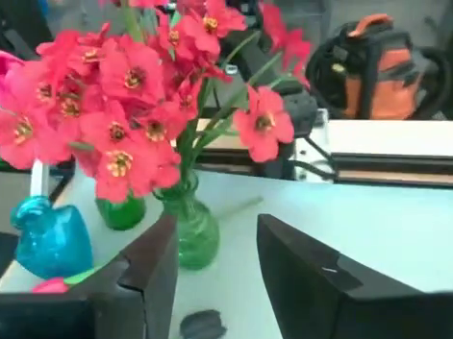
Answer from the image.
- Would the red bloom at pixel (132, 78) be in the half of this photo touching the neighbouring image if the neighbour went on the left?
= yes
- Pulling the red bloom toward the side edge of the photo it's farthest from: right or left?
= right
